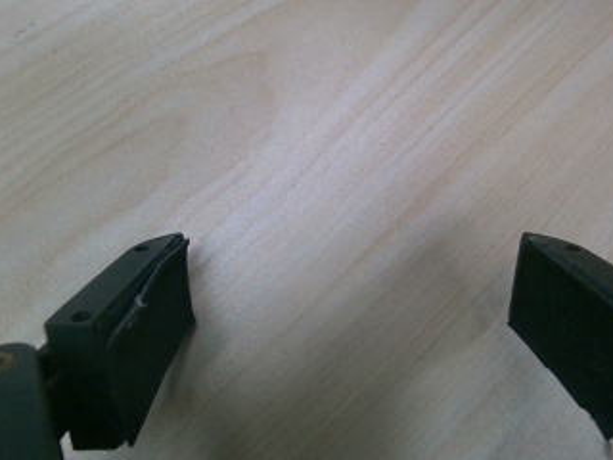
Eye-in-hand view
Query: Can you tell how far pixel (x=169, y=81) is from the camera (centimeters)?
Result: 11.6 cm
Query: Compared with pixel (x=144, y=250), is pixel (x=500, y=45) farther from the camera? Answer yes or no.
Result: Yes
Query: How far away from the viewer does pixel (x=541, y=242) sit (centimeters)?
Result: 8.4 cm
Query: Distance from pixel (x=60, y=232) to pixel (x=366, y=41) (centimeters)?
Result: 10.0 cm
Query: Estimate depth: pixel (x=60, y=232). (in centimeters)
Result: 10.5 cm
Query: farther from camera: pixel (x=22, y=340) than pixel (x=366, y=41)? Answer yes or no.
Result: No
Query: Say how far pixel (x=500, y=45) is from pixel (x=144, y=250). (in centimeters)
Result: 11.9 cm
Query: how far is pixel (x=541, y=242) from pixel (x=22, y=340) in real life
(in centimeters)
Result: 11.9 cm
